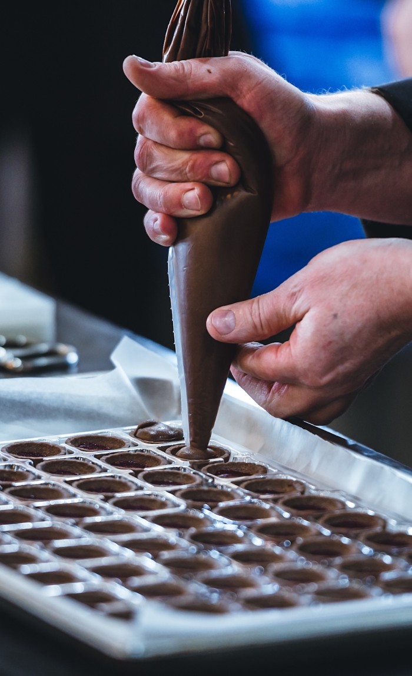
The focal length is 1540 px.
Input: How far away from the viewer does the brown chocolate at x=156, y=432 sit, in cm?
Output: 83.6 centimetres
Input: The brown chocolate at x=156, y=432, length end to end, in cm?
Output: 2.7 centimetres
